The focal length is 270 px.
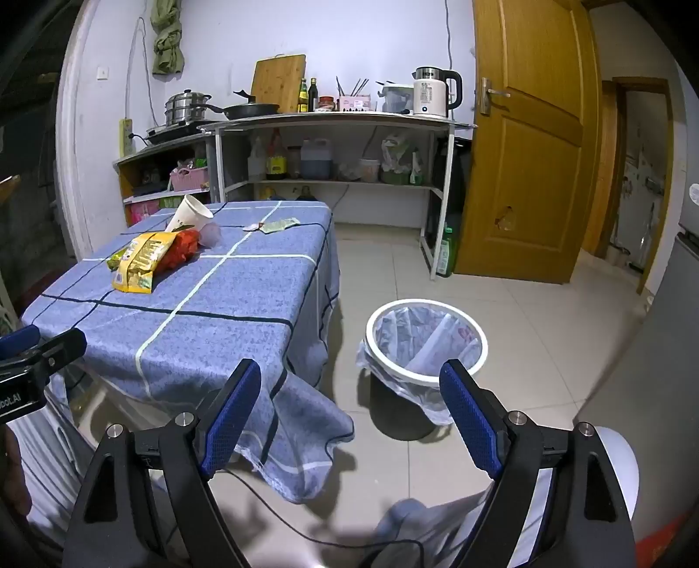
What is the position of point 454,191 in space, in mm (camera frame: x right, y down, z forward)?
(527, -510, 1194)

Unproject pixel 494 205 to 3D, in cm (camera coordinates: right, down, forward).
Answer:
(68.8, -41.9, 108.1)

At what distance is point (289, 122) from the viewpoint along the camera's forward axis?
1.030 metres

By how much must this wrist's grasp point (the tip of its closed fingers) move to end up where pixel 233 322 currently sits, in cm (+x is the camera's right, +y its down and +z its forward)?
(-12.4, -0.6, 13.9)

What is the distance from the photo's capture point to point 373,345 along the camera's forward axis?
0.469 metres

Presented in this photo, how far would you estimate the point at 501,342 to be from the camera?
0.862m

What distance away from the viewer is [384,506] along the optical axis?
42.5 centimetres

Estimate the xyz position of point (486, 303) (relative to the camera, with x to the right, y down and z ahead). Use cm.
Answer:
(61.1, 3.8, 107.6)

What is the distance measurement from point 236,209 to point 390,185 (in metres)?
0.857

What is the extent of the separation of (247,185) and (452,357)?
4.547 ft

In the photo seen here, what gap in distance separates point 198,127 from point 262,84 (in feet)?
1.714

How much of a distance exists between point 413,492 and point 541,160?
141.0 centimetres

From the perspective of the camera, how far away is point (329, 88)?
1.156 m

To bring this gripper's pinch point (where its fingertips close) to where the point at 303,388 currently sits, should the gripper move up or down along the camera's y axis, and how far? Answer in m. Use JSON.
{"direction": "down", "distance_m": 0.058}

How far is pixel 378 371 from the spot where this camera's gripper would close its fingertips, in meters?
0.352

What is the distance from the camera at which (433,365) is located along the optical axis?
593 mm

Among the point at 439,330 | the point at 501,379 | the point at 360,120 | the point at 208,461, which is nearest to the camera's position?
the point at 208,461

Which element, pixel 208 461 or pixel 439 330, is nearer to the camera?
pixel 208 461

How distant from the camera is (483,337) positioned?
1.597 ft

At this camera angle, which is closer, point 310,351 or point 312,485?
point 312,485

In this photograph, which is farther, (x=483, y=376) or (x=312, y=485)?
(x=483, y=376)

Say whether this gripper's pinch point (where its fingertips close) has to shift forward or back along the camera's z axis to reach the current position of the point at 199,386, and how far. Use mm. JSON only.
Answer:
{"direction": "forward", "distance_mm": 83}

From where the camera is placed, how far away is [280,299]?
12.20 inches

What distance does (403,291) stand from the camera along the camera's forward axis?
1138mm

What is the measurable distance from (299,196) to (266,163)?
273mm

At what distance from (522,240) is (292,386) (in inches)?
53.74

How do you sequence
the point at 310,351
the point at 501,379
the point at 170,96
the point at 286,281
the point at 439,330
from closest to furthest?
the point at 286,281, the point at 310,351, the point at 439,330, the point at 501,379, the point at 170,96
